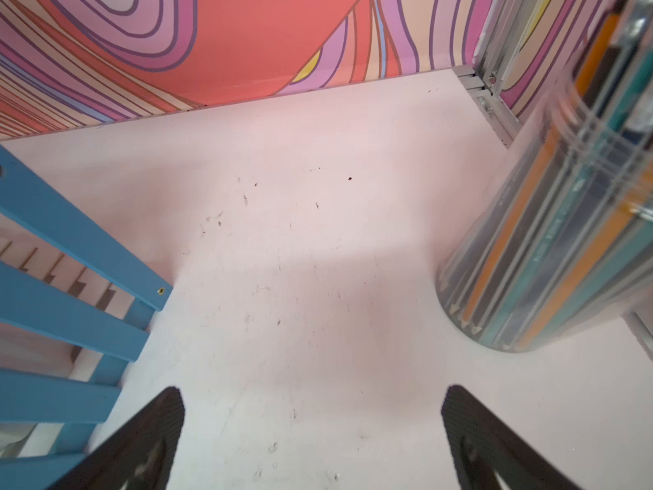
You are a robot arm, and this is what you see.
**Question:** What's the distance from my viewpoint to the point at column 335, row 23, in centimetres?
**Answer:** 34.3 centimetres

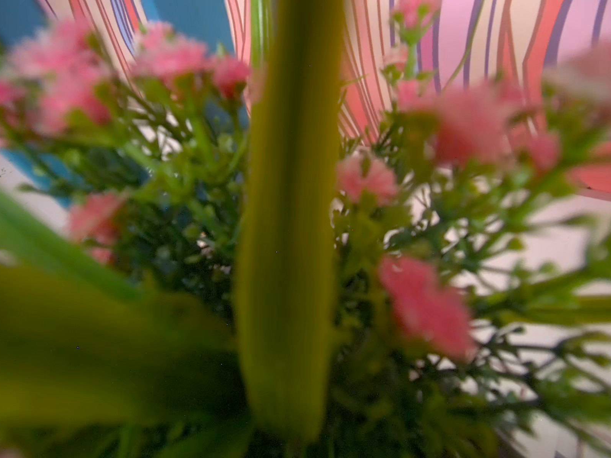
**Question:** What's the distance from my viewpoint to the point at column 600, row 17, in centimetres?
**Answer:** 20.8 centimetres

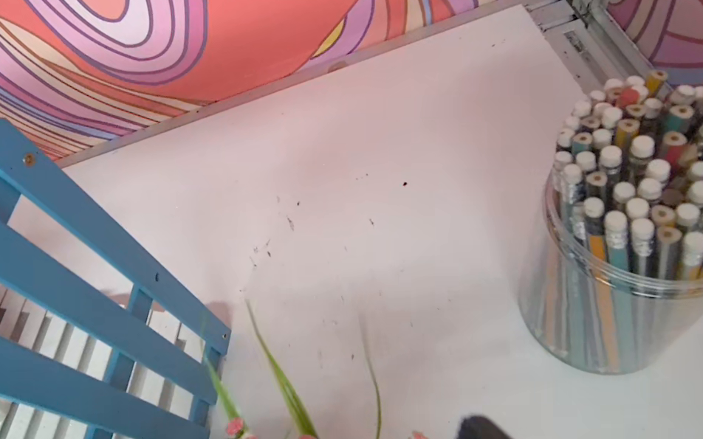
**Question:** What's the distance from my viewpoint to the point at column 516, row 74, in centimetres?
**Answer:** 51.7 centimetres

